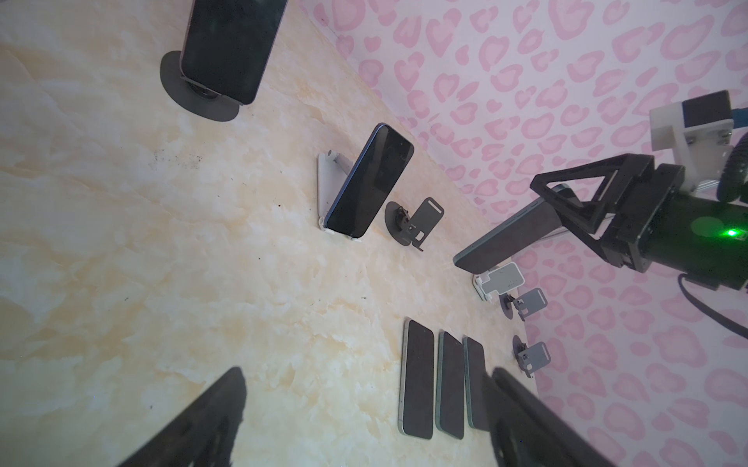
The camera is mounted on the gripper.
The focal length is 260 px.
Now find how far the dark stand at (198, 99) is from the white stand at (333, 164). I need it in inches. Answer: 7.5
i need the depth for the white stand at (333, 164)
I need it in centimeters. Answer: 42.3
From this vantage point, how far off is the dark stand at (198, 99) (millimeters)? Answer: 304
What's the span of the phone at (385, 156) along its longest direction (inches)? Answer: 5.7
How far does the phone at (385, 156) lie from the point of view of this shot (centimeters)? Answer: 33.7
